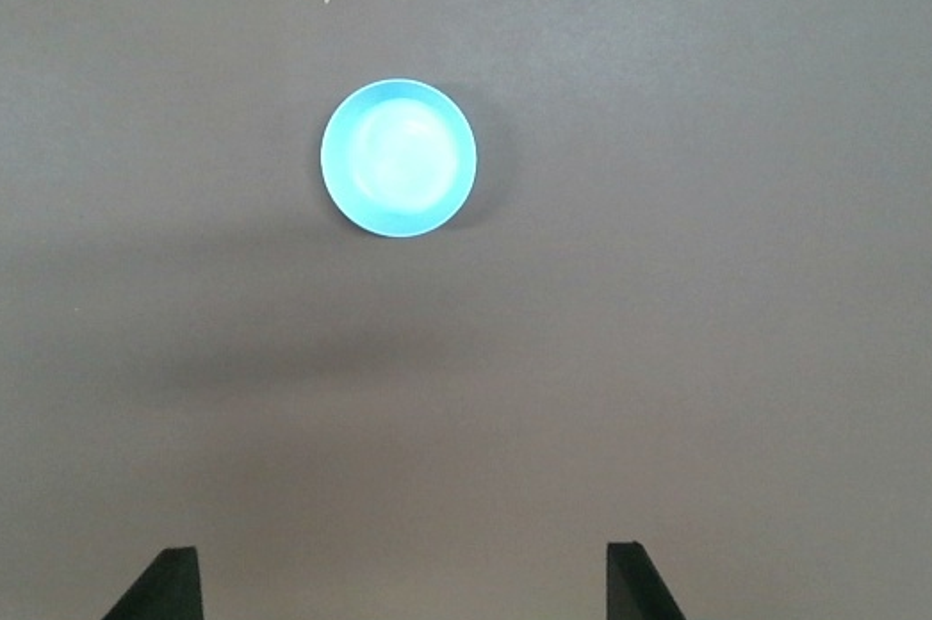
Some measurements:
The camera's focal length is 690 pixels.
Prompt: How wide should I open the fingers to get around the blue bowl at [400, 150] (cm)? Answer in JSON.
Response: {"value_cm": 12}

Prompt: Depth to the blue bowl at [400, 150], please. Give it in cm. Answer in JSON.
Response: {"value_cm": 56}

